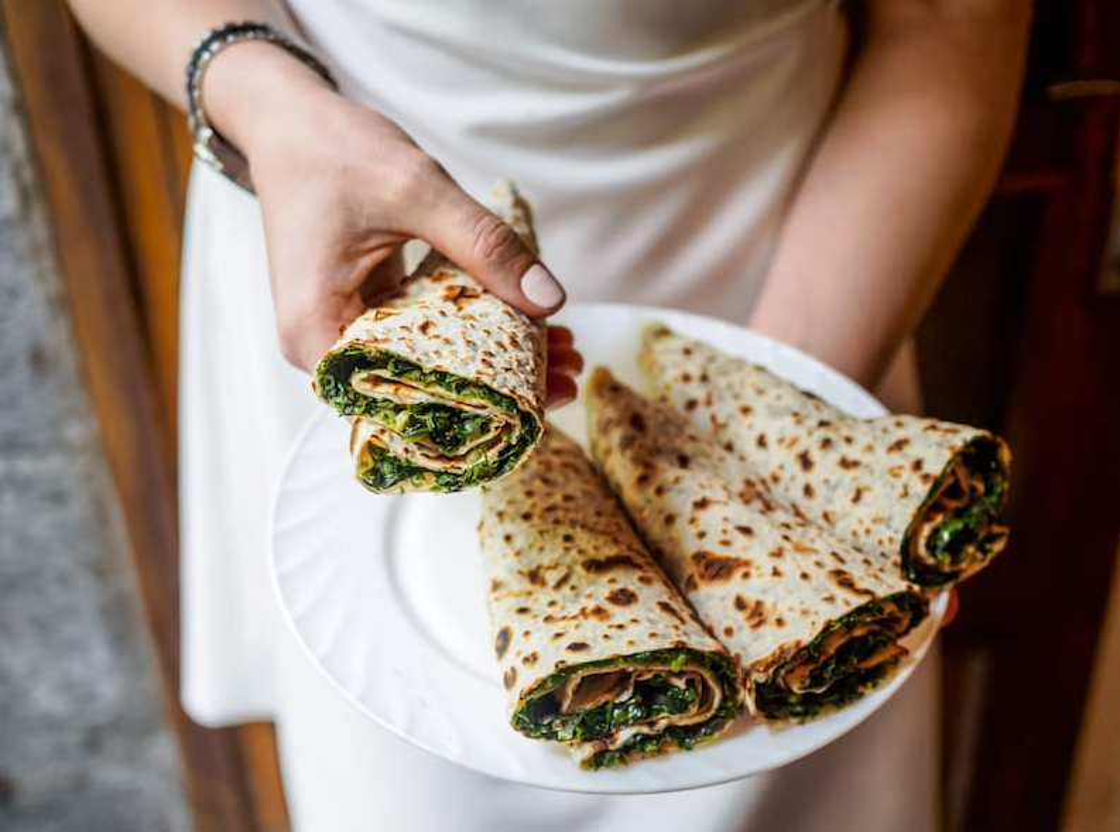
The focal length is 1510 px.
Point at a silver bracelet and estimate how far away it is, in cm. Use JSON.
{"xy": [195, 112], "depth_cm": 59.1}
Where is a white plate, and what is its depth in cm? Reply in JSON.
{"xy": [437, 609], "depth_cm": 55.8}
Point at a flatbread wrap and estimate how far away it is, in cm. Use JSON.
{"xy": [846, 461], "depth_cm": 60.3}
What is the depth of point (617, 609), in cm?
54.1
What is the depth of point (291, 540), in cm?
54.9
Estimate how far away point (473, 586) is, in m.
0.58
